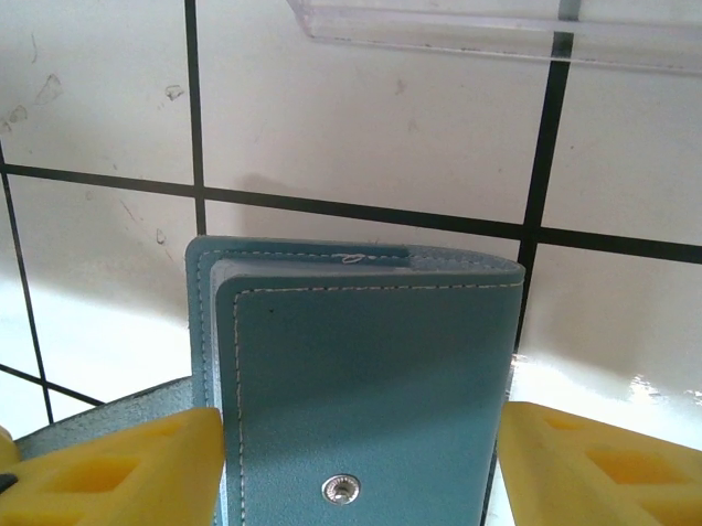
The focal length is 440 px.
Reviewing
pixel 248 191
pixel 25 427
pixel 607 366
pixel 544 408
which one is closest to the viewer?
pixel 544 408

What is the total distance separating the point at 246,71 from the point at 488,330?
0.312ft

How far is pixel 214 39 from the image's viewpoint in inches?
4.89

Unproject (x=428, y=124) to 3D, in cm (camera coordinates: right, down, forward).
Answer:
(1.9, -3.4, 10.8)

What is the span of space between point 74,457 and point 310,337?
44 mm

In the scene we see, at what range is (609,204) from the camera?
9.7 cm

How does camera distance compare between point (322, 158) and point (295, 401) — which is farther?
point (322, 158)

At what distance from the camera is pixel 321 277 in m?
0.085

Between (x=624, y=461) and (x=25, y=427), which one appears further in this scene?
(x=25, y=427)

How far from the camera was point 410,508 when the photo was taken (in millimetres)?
107

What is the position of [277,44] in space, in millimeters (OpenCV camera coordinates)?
(-20, -59, 117)

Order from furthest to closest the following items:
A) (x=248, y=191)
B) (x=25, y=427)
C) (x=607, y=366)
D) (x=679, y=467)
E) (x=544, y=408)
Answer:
(x=25, y=427) → (x=248, y=191) → (x=607, y=366) → (x=544, y=408) → (x=679, y=467)

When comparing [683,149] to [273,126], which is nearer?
[683,149]

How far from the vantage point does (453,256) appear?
11.1cm

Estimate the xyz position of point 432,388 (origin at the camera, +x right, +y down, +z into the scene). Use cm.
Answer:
(1.8, 2.8, 9.7)

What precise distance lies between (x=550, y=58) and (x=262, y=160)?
0.257ft

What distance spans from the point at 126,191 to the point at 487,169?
0.398 feet

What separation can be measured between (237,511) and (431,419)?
0.155 feet

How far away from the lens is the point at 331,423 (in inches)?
3.69

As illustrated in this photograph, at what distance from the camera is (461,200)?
0.109 meters

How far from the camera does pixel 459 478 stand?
10.8 centimetres

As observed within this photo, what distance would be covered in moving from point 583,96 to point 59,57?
16.3 centimetres

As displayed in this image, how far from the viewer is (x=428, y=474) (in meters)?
0.105
